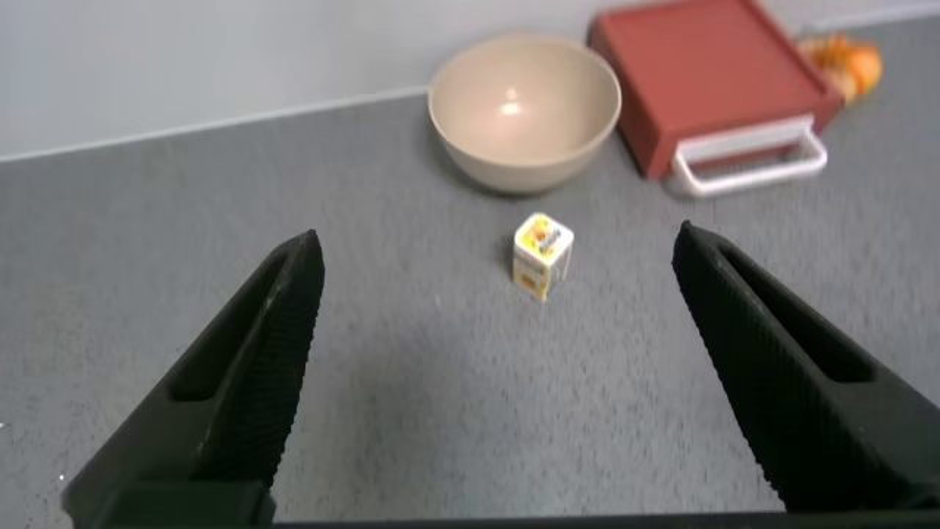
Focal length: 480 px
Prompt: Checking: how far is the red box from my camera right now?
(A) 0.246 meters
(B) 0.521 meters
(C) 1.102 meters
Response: (B) 0.521 meters

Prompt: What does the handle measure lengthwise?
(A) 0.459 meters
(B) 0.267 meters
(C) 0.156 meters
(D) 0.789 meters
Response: (C) 0.156 meters

